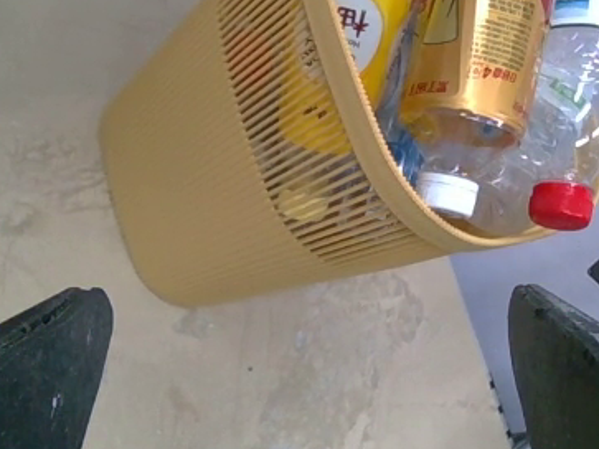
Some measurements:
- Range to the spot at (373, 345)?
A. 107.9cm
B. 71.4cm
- B
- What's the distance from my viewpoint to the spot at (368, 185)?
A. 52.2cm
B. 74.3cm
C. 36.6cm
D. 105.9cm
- C
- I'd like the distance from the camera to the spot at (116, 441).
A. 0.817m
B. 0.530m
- B
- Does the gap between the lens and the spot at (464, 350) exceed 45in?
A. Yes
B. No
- B
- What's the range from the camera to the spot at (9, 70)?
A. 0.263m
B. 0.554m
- B
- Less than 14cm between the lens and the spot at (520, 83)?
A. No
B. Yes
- A
